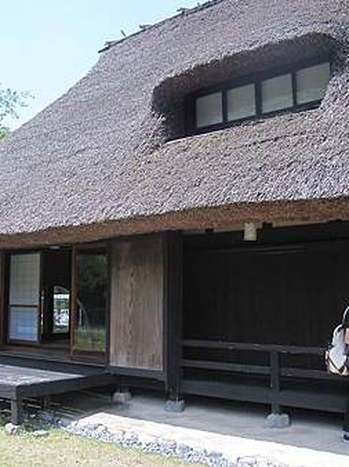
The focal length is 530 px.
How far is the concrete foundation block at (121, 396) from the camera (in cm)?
712.1
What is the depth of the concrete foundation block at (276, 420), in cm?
571.9
